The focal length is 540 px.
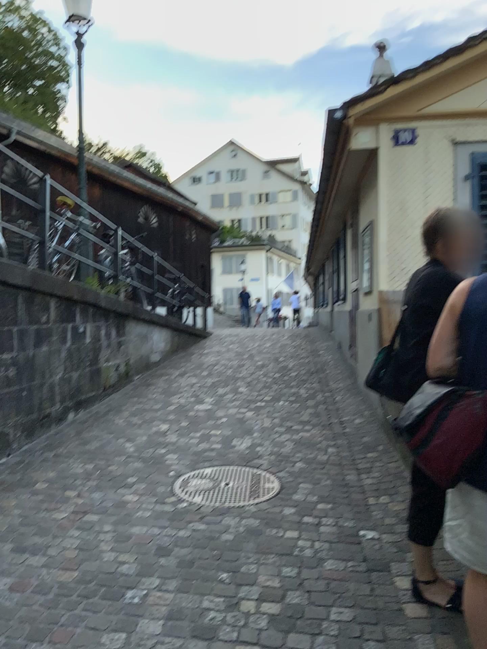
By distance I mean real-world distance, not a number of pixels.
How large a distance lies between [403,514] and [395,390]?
4.04ft

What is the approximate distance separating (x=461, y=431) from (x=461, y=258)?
891 millimetres

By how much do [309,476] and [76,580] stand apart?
1.86m

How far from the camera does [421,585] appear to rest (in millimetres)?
2330

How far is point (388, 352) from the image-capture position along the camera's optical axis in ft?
7.67

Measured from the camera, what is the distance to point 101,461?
13.6 ft

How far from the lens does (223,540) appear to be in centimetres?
289

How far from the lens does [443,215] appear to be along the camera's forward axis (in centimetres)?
223

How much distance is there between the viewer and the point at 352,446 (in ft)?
14.9

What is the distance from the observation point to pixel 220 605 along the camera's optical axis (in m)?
2.30

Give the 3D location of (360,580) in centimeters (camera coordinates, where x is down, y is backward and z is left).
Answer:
(122, -250, -55)

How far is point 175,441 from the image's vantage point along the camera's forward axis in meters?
4.68

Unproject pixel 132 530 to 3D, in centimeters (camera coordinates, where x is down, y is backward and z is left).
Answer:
(118, -300, 62)

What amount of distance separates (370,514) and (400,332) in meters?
1.47

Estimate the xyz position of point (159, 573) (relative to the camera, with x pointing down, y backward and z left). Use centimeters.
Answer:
(121, -256, 39)

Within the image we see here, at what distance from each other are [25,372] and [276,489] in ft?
7.91

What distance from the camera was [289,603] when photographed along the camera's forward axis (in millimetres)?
2320
